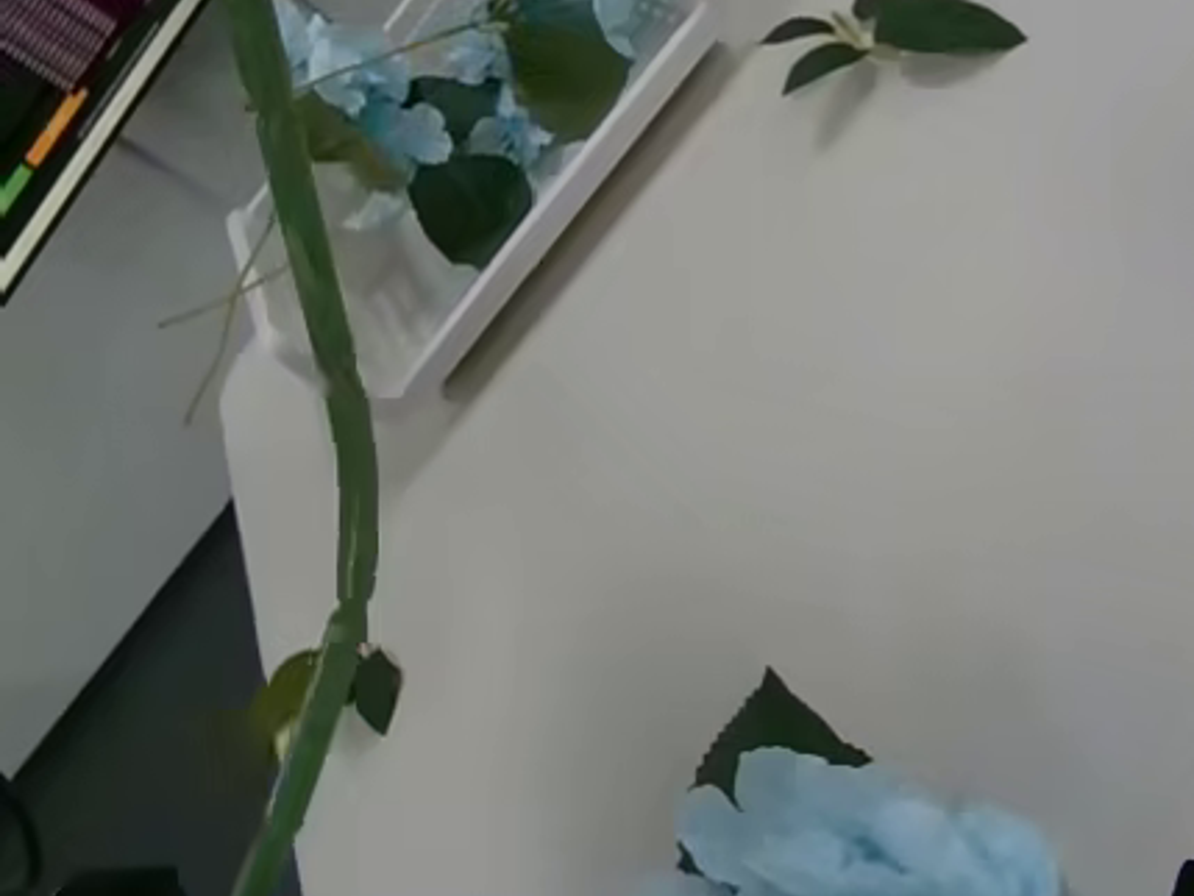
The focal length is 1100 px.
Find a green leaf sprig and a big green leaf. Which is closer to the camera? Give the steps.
Green leaf sprig: at (889, 15), depth ≈ 60.6 cm
Big green leaf: at (569, 84), depth ≈ 75.3 cm
Comparison: 60.6 < 75.3
Closer to the camera: green leaf sprig
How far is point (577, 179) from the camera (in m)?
0.699
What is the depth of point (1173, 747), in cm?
33.6
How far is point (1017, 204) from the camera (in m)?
0.485
